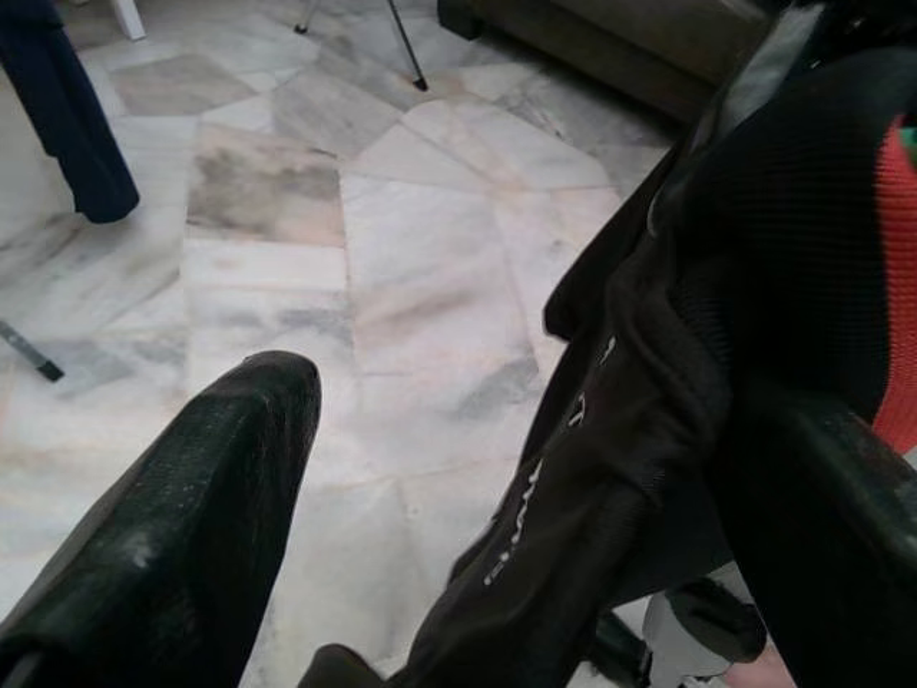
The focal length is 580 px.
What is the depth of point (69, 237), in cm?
107.1
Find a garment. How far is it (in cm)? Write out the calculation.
Pixel: (52, 85)
Opposite edges: (33, 123), (94, 93)
Size in the image = √((94 − 33)² + (123 − 93)²) = 68 px
Physical size ≈ 10.2 cm
Depth = focal length × physical size / size in the image = 580 × 10.2 / 68 = 87.0 cm
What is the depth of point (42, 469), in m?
0.83
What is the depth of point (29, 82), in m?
0.86
